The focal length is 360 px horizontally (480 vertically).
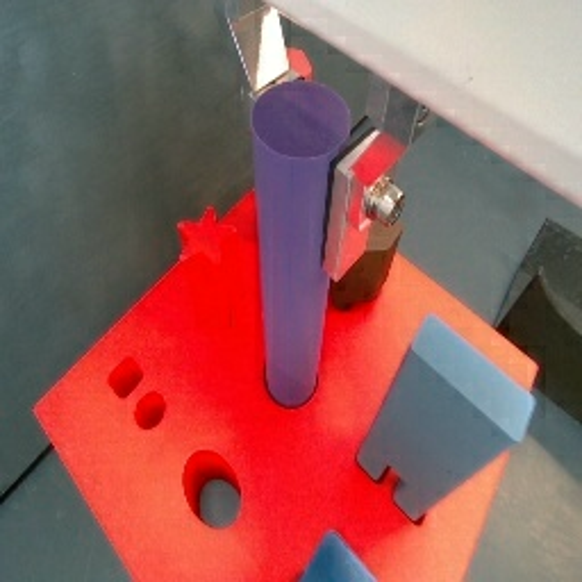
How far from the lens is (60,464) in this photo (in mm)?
248

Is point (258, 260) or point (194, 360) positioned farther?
point (258, 260)

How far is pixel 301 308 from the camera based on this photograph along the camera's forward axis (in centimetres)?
15.3

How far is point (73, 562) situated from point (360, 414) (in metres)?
0.194

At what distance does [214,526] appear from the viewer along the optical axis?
0.230 metres

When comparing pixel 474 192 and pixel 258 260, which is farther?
pixel 474 192

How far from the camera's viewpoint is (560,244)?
12.25 inches

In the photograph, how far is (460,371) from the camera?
0.394 ft

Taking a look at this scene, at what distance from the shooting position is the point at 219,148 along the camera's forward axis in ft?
1.035

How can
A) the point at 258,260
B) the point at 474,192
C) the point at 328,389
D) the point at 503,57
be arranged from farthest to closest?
the point at 474,192
the point at 258,260
the point at 328,389
the point at 503,57

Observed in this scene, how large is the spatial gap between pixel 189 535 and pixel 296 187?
0.498 ft

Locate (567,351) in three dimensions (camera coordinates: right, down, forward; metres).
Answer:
(0.199, 0.030, 0.248)

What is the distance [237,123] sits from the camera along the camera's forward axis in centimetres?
32.5

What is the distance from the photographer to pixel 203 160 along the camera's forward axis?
0.307 meters

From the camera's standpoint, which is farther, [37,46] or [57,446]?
[37,46]

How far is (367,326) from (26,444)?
0.784 feet

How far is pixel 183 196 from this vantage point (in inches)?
11.72

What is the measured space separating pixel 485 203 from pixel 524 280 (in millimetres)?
82

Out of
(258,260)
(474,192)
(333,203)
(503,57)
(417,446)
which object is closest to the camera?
(503,57)

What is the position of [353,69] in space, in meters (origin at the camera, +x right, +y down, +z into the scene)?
(0.080, -0.194, 0.408)

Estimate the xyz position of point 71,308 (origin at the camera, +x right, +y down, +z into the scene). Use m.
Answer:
(-0.152, 0.008, 0.252)

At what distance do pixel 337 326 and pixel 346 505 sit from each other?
87 mm

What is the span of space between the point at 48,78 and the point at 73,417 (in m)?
0.172
